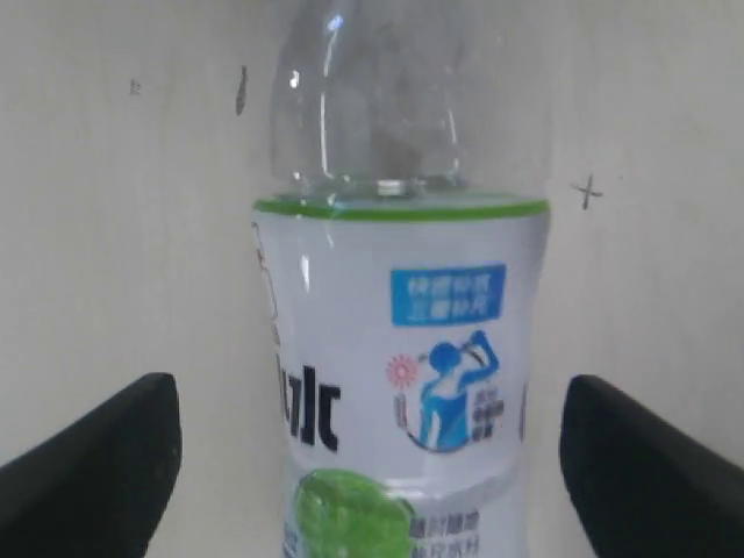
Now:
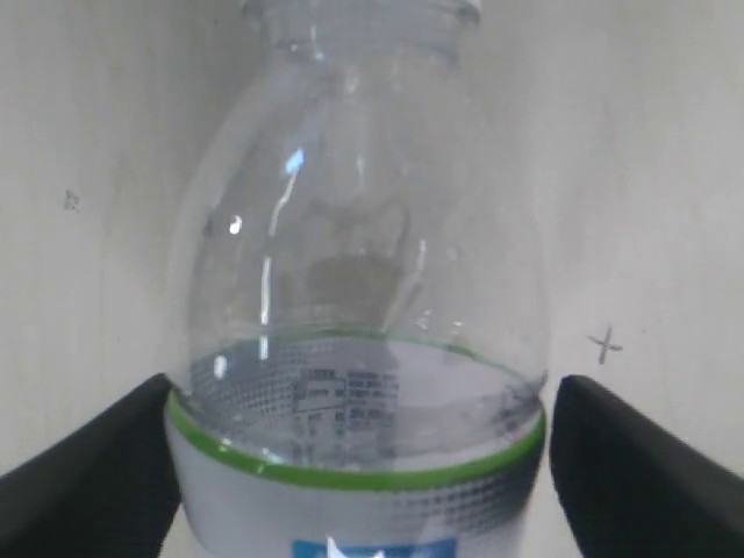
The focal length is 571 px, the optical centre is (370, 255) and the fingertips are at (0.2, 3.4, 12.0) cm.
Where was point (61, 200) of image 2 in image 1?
[126, 87]
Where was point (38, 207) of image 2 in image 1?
[109, 94]
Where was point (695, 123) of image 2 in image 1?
out of view
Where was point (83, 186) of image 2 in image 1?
[144, 76]
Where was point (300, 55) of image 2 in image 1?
out of view
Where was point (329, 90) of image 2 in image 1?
out of view
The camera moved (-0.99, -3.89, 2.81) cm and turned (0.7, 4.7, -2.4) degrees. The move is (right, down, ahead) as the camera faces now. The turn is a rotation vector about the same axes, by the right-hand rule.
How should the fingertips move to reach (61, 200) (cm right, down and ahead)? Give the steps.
Match in image 1: (126, 87)
Lens distortion: small
Without the rotation = (126, 87) rotated by (-0.7, -4.7, 2.4) degrees = (77, 77)
Shift in y = 77 - 200 = -123 px
Pixels from centre = 77 - 255 = -178 px
Depth = (focal length * move down - pixels from centre * move ahead) / shift = (571 * (-3.89) - (-178) * 2.81) / (-123) = (-2221.19 - (-500.18)) / (-123) = -1721.01 / (-123) = 14.0 cm
Right of the camera = (x - centre x) * depth / focal length = (61 - 370) * 14.0 / 571 = -7.6 cm
Down from the camera = (y - centre y) * depth / focal length = (200 - 255) * 14.0 / 571 = -1.3 cm
From the fingertips = (right, down, depth) - fingertips = (-7.6, -1.3, 14.0) - (0.2, 3.4, 12.0) = (-7.8, -4.7, 2.0) cm
Between the fingers? no
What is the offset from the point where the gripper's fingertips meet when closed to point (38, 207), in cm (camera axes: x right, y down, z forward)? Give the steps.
Match in image 1: (109, 94)
Lens distortion: small
Without the rotation = (109, 94) rotated by (-0.7, -4.7, 2.4) degrees = (58, 83)
Shift in y = 83 - 207 = -124 px
Pixels from centre = 83 - 255 = -172 px
Depth = (focal length * move down - pixels from centre * move ahead) / shift = (571 * (-3.89) - (-172) * 2.81) / (-124) = (-2221.19 - (-483.32)) / (-124) = -1737.87 / (-124) = 14.0 cm
Right of the camera = (x - centre x) * depth / focal length = (38 - 370) * 14.0 / 571 = -8.1 cm
Down from the camera = (y - centre y) * depth / focal length = (207 - 255) * 14.0 / 571 = -1.2 cm
From the fingertips = (right, down, depth) - fingertips = (-8.1, -1.2, 14.0) - (0.2, 3.4, 12.0) = (-8.3, -4.6, 2.0) cm
Between the fingers? no
